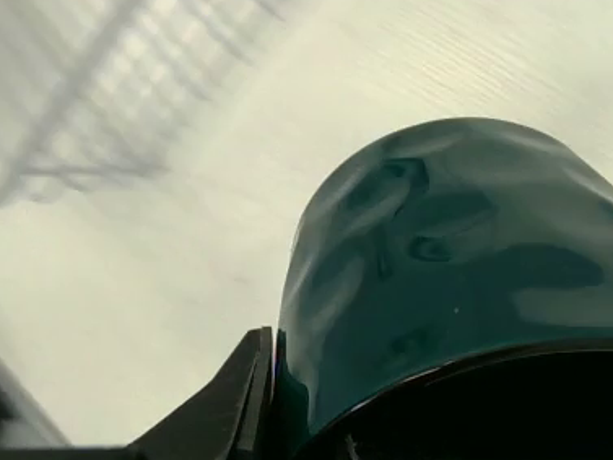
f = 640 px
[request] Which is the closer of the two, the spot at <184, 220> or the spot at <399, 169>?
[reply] In the comparison between the spot at <184, 220> and the spot at <399, 169>, the closer to the camera is the spot at <399, 169>.
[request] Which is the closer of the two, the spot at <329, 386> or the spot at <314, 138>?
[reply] In the comparison between the spot at <329, 386> and the spot at <314, 138>, the closer to the camera is the spot at <329, 386>.
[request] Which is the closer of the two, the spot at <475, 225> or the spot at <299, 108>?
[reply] In the comparison between the spot at <475, 225> and the spot at <299, 108>, the closer to the camera is the spot at <475, 225>.
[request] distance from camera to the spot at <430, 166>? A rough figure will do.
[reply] Measured from the camera, the spot at <430, 166> is 5 inches away.
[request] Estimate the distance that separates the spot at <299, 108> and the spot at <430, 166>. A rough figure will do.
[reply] A string stretched from the spot at <299, 108> to the spot at <430, 166> would measure 9 inches.
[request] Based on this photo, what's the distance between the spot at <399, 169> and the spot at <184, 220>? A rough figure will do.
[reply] distance from the spot at <399, 169> to the spot at <184, 220> is roughly 10 inches
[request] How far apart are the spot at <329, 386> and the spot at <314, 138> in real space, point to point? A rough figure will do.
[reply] A straight line from the spot at <329, 386> to the spot at <314, 138> would be 10 inches long.
